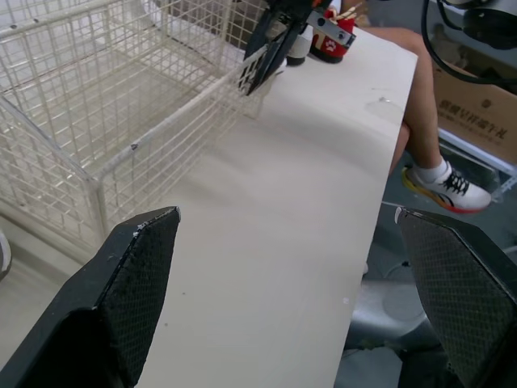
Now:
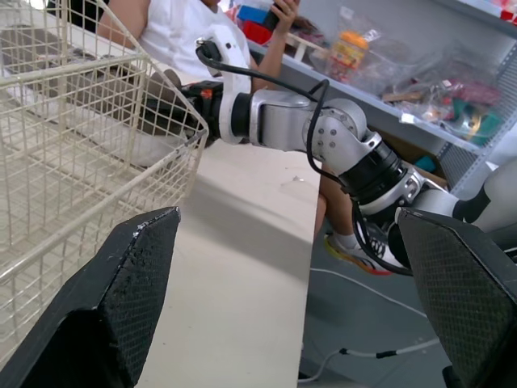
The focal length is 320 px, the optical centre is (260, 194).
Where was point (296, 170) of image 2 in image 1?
[382, 92]
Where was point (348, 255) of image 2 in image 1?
[426, 189]
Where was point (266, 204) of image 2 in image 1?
[351, 119]
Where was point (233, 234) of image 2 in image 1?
[320, 142]
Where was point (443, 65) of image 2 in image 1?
out of view
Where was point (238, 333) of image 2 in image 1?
[321, 215]
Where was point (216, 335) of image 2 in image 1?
[304, 213]
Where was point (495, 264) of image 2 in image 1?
on the gripper
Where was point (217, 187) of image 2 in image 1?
[307, 101]
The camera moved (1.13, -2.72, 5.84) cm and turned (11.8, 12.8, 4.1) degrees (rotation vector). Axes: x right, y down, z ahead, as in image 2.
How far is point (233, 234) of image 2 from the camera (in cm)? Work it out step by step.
Same point in image 1: (320, 142)
Lens distortion: small
Corrected for the turn = (320, 142) rotated by (-11.8, -12.8, -4.1) degrees = (246, 207)
Parallax in y = 207 - 234 = -27 px
Pixels from centre = 207 - 194 = 13 px
Depth = (focal length * move down - pixels from centre * move ahead) / parallax = (320 * (-2.72) - 13 * 5.84) / (-27) = (-870.4 - 75.92) / (-27) = -946.32 / (-27) = 35.0 cm
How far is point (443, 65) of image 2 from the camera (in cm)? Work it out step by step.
Same point in image 1: out of view, so can't triangulate
Estimated depth: about 138.9 cm
